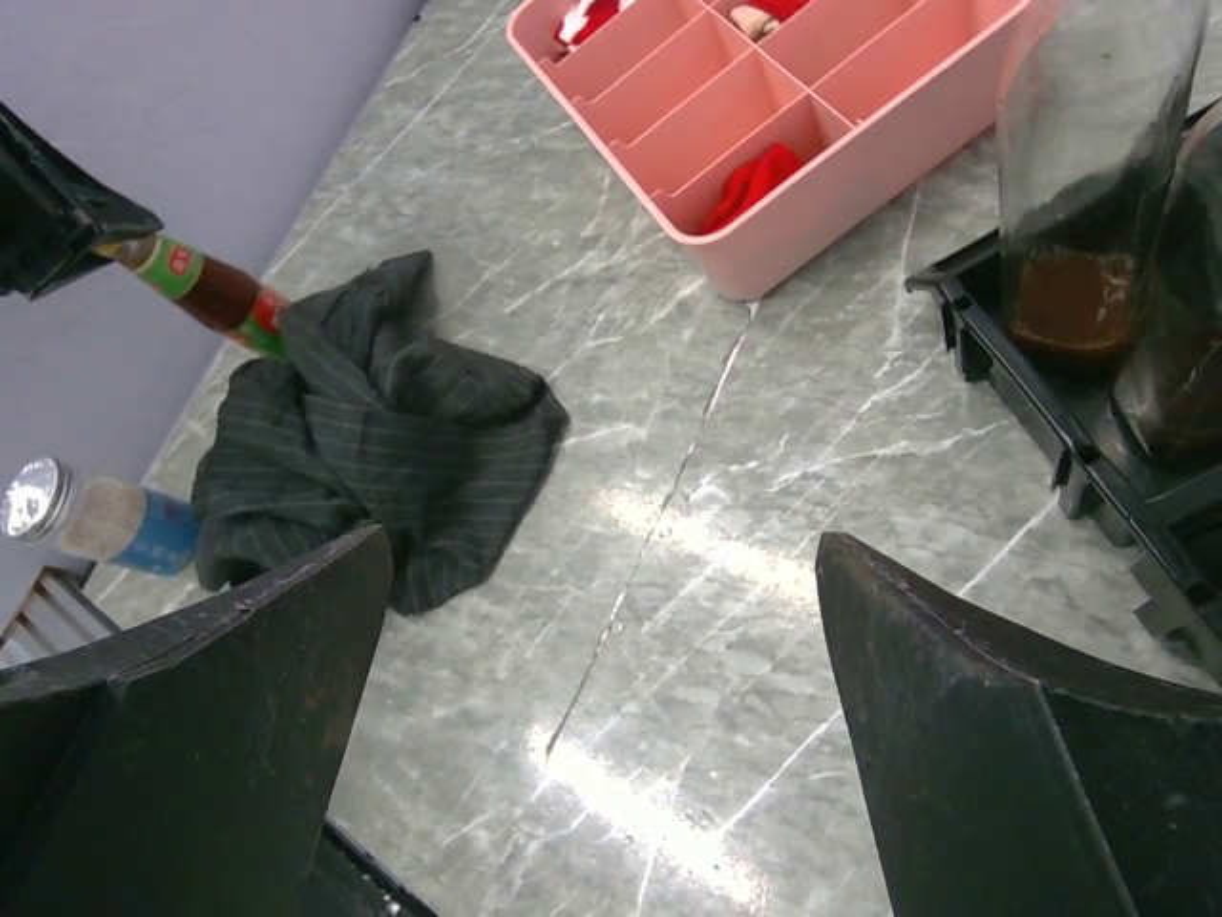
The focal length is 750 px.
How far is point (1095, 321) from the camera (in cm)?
34.5
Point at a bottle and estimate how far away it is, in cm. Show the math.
Pixel: (197, 281)
Edges: (186, 309), (212, 258)
Size in the image = sqrt((212 - 186)^2 + (309 - 258)^2) = 57 px
Physical size ≈ 4.2 cm
Distance = focal length * physical size / size in the image = 750 * 4.2 / 57 = 55.3 cm
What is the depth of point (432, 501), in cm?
47.2
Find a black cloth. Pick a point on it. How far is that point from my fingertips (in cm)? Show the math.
Where the fingertips would meet: at (598, 548), depth ≈ 14.9 cm
Black cloth: at (409, 430), depth ≈ 45.9 cm
Forward = object depth - fingertip depth = 45.9 - 14.9 = 31.0 cm
Right of the fingertips ≈ -12.7 cm
Down from the fingertips ≈ -3.3 cm
Total distance = sqrt(forward^2 + right^2 + down^2) = sqrt(31.0^2 + (-12.7)^2 + (-3.3)^2) = 33.7 cm
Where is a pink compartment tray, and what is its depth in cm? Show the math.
Pixel: (875, 52)
Edges: (768, 37), (768, 289)
Size in the image = 289 - 37 = 252 px
Physical size ≈ 16.3 cm
Distance = focal length * physical size / size in the image = 750 * 16.3 / 252 = 48.5 cm
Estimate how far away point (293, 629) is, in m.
0.109
